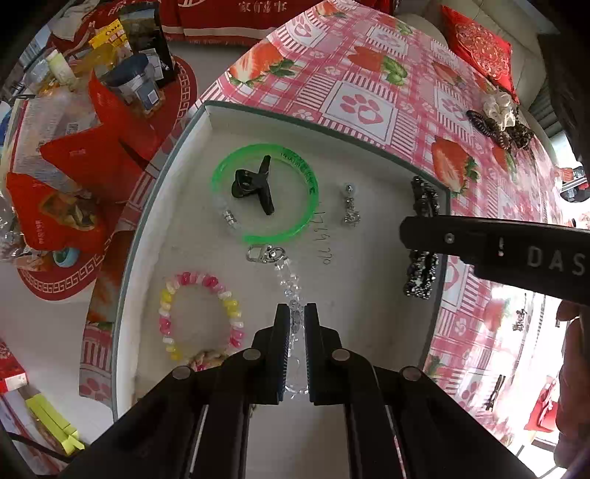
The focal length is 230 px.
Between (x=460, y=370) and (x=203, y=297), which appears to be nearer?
(x=203, y=297)

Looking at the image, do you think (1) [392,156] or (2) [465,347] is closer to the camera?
(1) [392,156]

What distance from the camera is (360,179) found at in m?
0.176

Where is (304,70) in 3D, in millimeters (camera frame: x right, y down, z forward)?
(8, -205, 199)

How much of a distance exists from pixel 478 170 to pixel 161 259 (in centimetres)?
36.3

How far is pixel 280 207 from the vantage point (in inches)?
6.34

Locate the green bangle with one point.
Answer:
(310,188)

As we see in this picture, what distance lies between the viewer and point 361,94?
0.663 ft

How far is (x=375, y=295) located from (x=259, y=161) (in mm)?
134

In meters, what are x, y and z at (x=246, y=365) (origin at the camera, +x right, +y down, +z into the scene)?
(-0.017, 0.038, 0.067)

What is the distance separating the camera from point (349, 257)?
167 mm

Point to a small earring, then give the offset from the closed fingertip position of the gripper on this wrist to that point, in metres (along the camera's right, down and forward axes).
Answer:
(350, 206), offset (0.042, -0.069, 0.041)

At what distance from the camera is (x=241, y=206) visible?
156mm

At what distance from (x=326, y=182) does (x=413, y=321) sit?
0.432 ft

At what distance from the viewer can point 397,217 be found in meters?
0.178

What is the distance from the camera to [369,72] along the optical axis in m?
0.212

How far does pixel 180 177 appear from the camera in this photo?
0.146m

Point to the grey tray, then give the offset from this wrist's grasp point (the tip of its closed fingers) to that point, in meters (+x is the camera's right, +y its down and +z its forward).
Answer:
[369,331], offset (0.056, 0.027, 0.031)

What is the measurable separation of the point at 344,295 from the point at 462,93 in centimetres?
41.5

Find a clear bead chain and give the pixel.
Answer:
(289, 284)

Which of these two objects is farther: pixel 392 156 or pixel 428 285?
pixel 392 156
